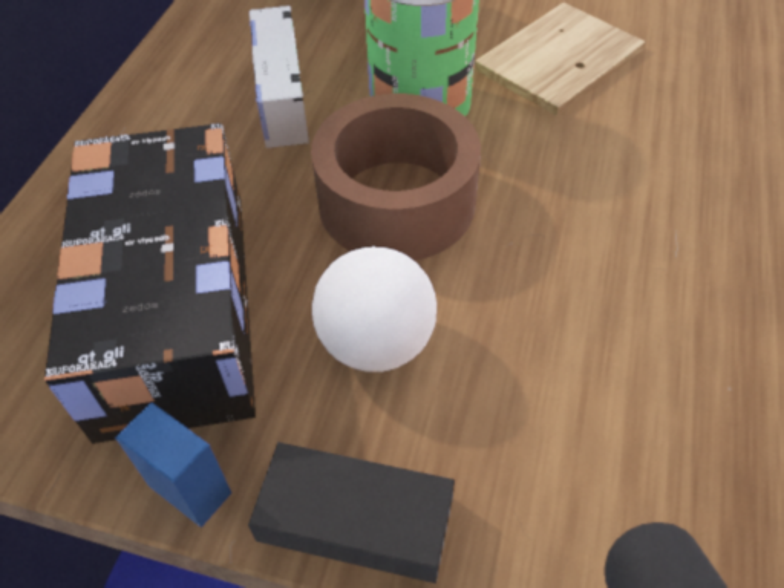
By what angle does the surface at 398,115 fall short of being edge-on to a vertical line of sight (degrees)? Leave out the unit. 2
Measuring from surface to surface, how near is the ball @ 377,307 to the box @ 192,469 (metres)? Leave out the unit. 0.08
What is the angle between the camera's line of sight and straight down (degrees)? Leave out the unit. 37
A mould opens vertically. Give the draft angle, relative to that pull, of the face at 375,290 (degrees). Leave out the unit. 70
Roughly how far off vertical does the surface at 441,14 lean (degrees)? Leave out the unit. 0
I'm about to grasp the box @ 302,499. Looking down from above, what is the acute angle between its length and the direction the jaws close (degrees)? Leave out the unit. 14
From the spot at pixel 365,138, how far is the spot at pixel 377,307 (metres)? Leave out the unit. 0.17
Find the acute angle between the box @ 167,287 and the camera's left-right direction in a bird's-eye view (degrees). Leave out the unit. 80
